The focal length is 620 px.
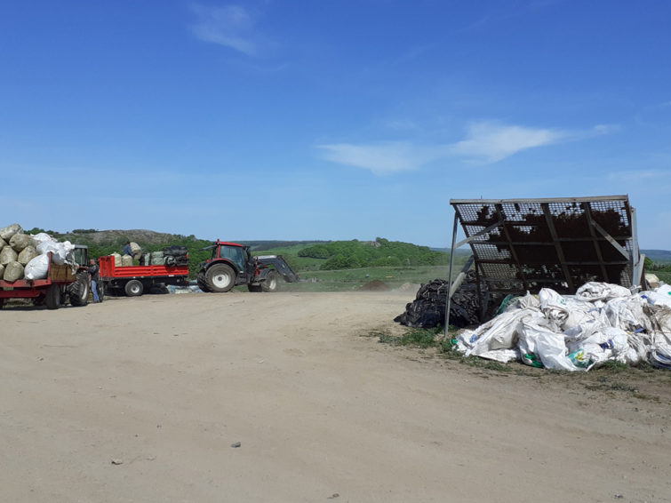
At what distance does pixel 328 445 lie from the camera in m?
4.98

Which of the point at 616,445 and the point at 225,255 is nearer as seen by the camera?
the point at 616,445

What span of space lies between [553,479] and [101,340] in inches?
332

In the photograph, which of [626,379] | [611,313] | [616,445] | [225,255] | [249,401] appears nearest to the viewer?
[616,445]

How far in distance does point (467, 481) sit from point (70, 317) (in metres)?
12.5

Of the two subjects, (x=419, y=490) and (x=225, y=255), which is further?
(x=225, y=255)

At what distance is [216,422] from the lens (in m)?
5.60

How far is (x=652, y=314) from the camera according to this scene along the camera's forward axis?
8.80m

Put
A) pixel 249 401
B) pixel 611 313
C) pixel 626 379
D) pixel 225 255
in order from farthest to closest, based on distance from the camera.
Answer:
pixel 225 255 > pixel 611 313 > pixel 626 379 > pixel 249 401

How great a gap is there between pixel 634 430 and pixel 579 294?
4.74 m

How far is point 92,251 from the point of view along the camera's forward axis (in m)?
28.5

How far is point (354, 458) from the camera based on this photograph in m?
4.71

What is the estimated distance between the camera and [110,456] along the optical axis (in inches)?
186

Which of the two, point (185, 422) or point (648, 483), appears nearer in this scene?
point (648, 483)

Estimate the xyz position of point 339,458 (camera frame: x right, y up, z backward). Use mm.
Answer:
(33, -1555, -4699)

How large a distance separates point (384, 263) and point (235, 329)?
23538 millimetres

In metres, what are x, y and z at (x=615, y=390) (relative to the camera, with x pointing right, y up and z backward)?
(3.16, -1.57, -7.07)

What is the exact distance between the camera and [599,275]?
426 inches

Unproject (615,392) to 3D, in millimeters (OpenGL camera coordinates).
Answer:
(3116, -1569, -6978)

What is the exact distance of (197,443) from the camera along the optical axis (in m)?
5.01

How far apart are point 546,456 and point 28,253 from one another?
48.1 ft

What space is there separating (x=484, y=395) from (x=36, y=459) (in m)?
4.43

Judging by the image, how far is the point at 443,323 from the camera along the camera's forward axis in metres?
12.1
